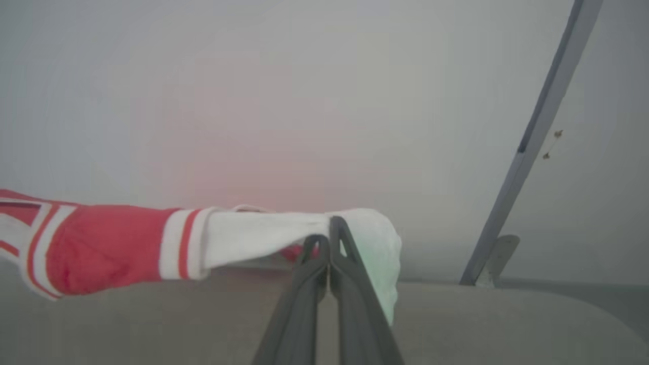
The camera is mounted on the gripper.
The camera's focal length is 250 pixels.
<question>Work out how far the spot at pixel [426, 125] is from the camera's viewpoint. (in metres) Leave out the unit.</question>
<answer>0.33</answer>
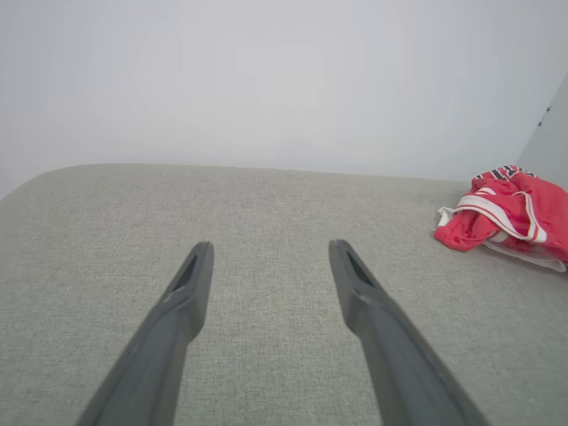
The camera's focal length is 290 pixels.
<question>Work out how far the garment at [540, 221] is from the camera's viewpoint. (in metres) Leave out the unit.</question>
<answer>0.33</answer>
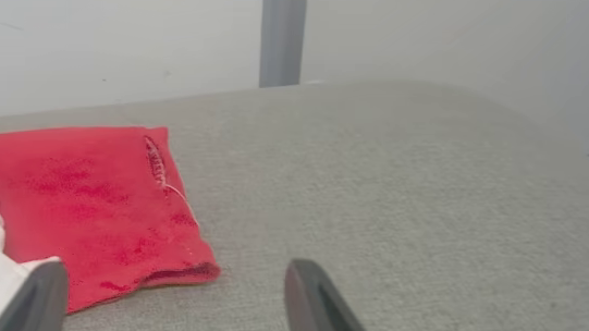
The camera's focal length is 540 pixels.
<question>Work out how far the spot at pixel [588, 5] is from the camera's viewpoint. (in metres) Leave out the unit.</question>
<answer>0.72</answer>
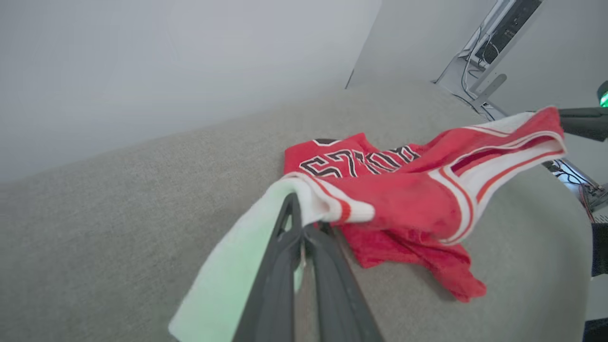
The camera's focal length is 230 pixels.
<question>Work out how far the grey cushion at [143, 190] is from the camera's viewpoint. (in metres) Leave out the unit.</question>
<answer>0.24</answer>
